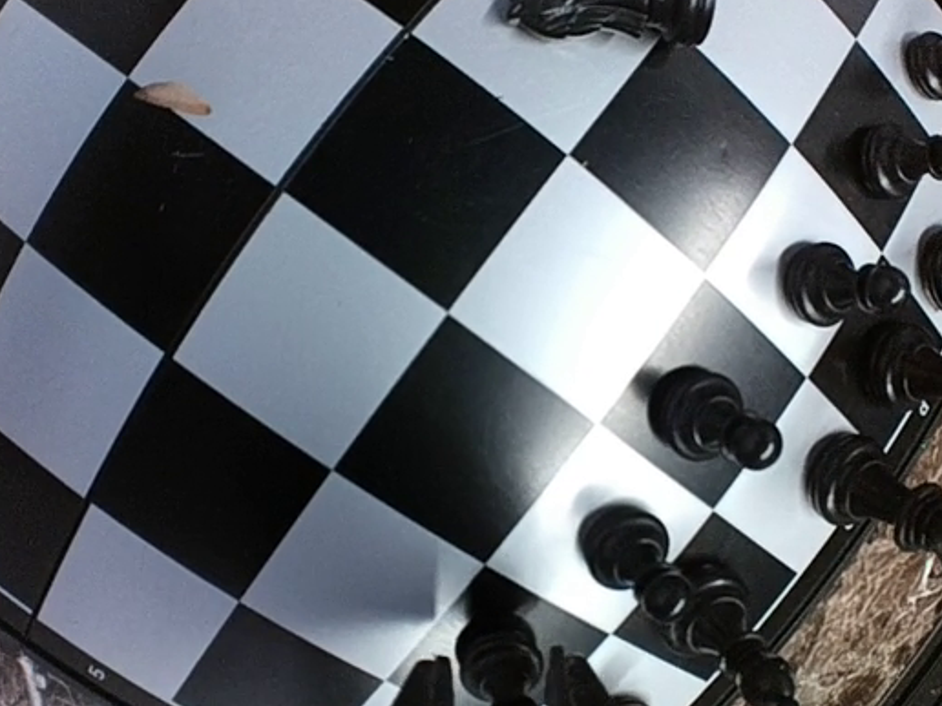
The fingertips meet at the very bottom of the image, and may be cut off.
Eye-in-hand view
1. From the fingertips, how far forward (along the gripper axis) is the board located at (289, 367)? [centimeters]
roughly 2.2 centimetres
2. Find how much the small black pawn located at (698, 416) is above or below the end effector axis, per the wrist camera. [centimeters]
up by 3.7 centimetres
3. Must the jaws be moved left so they line up with the small black pawn located at (698, 416)? (Y/N)
N
4. State the lateral offset of the board with respect to the gripper tips. [centimeters]
left by 3.3 centimetres
5. By how much should the gripper move forward to bring its tips level with the small black pawn located at (698, 416)? [centimeters]
roughly 2.4 centimetres
6. Q: Based on the wrist camera image, which vertical direction must the end effector shift to point directly at the board?
up
